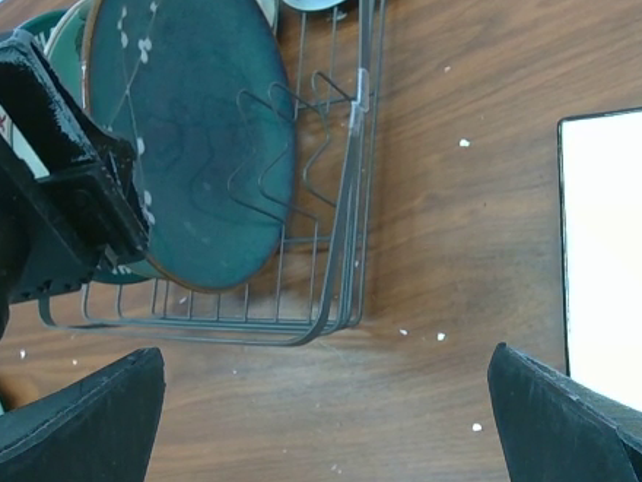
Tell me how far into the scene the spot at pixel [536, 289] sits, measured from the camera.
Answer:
0.365 m.
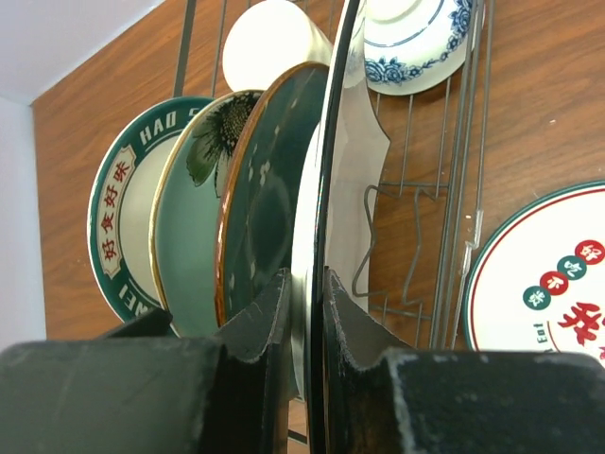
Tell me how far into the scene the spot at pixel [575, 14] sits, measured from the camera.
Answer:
0.291 m.
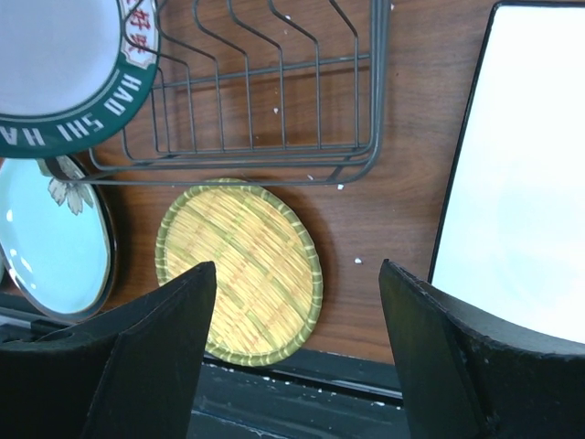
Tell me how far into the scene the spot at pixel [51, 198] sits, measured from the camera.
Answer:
0.413 m.
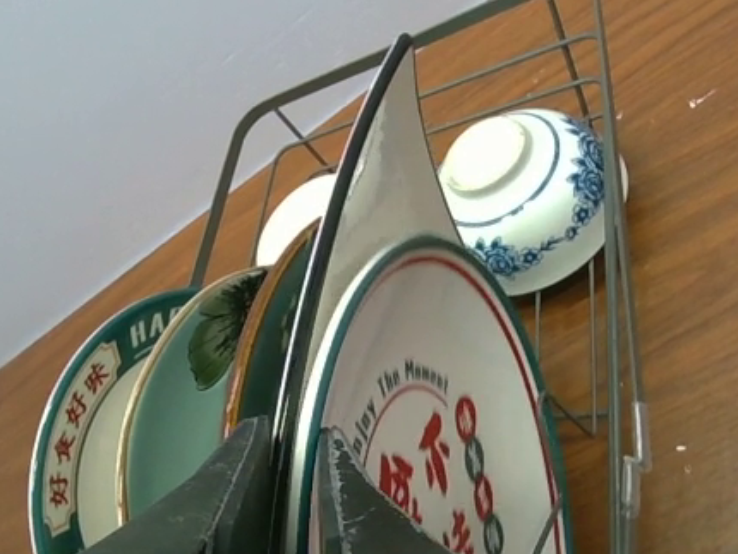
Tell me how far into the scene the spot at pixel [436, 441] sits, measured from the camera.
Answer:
0.210 m.
